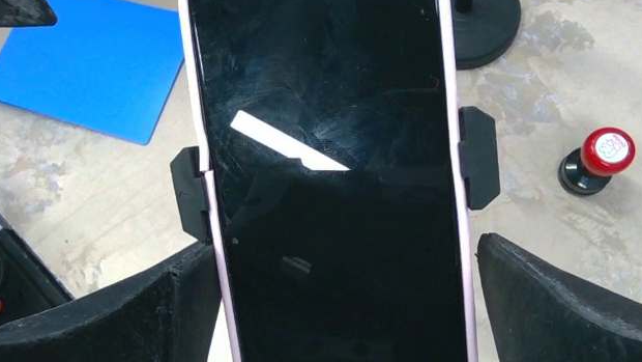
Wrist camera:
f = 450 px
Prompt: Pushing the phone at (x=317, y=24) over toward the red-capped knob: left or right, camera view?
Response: Right.

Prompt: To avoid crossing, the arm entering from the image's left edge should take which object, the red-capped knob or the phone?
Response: The phone.

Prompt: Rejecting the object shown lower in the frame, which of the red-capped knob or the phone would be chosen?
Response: The phone.

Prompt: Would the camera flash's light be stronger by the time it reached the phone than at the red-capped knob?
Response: Yes.

